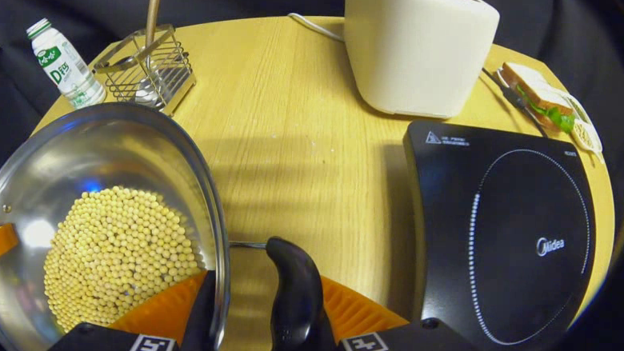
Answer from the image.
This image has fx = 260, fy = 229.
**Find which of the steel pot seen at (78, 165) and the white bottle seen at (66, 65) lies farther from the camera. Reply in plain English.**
The white bottle is more distant.

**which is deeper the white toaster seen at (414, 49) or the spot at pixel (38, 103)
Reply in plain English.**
The spot at pixel (38, 103) is the more distant one.

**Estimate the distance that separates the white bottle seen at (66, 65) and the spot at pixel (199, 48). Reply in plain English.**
The distance is about 9.6 in.

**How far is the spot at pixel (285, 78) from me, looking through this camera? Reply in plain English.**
I'd say 12.7 in.

